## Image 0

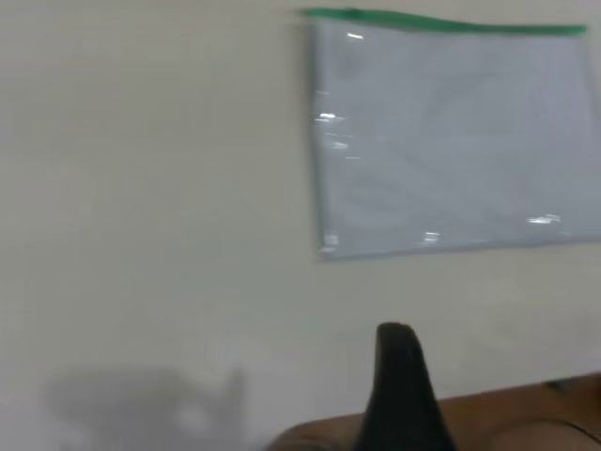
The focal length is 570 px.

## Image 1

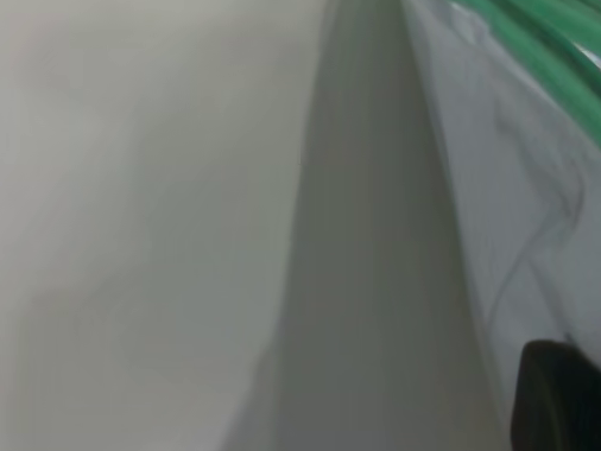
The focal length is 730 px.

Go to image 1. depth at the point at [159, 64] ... 24.9 centimetres.
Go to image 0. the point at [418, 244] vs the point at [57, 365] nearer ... The point at [57, 365].
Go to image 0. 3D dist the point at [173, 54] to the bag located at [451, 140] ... 26.9 centimetres.
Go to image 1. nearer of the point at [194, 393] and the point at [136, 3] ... The point at [194, 393].
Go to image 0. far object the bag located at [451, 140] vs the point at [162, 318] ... The bag located at [451, 140].
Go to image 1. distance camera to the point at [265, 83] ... 26.1 centimetres.
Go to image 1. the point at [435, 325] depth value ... 24.5 centimetres.
